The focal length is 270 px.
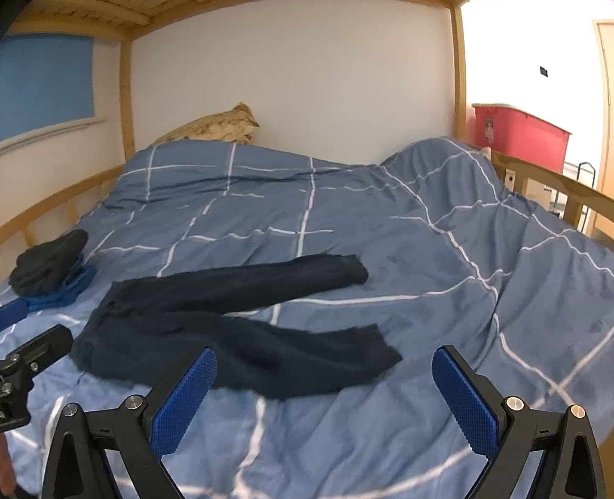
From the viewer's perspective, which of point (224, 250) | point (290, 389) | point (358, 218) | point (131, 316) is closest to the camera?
point (290, 389)

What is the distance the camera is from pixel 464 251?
0.441 metres

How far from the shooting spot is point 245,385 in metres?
0.251

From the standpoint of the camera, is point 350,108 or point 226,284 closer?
point 226,284

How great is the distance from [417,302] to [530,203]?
1.966ft

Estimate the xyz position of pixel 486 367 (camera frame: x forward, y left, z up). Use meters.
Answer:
(0.201, -0.179, -0.116)

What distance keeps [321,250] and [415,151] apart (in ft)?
2.563

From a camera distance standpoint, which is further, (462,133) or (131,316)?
(462,133)

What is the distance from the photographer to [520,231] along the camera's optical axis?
0.496 meters

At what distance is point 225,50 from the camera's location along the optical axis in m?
1.053

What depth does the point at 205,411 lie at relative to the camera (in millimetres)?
217

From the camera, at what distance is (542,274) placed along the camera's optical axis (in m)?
0.326

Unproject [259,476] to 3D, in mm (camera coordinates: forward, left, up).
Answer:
(156, 43, -184)

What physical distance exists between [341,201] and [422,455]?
0.666 meters

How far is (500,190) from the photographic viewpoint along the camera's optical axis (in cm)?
71.4

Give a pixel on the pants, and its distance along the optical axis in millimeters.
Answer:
(235,323), 328 millimeters

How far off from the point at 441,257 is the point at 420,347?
9.57 inches

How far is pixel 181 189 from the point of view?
906 millimetres
